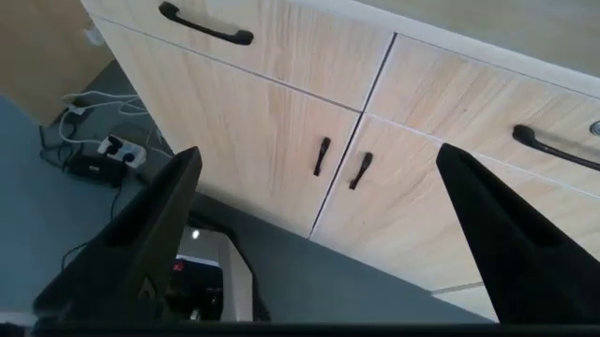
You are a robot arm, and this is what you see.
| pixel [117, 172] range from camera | 1.12 meters |
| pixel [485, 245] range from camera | 0.09 meters |
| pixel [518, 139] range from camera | 0.29 meters |
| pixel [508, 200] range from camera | 0.09 meters |
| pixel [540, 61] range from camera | 0.23 meters |
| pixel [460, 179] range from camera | 0.11 meters |
